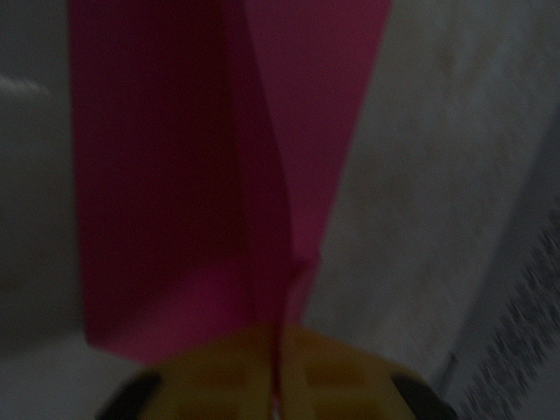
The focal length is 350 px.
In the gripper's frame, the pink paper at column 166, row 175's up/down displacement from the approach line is 4.3 centimetres up.
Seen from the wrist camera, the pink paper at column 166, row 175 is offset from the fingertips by 2.8 centimetres to the left.
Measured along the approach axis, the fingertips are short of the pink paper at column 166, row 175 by 1.2 centimetres.
